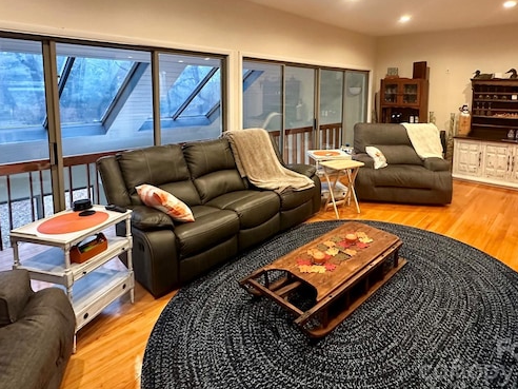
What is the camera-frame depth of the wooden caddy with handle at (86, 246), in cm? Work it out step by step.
Edge pixels: (70, 258), (107, 238)
True size across the line of sight ≈ 26.6 cm
Size in pixels = √((107 − 70)² + (258 − 238)²) = 42 px
Focal length ≈ 360 px
Distance from the camera = focal length × true size ÷ size in pixels = 360 × 26.6 ÷ 42 = 228.0 cm
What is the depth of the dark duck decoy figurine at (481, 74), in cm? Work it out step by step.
Edge pixels: (472, 75), (493, 75)
True size across the line of sight ≈ 35.2 cm
Size in pixels = 493 − 472 = 21 px
Distance from the camera = focal length × true size ÷ size in pixels = 360 × 35.2 ÷ 21 = 603.4 cm
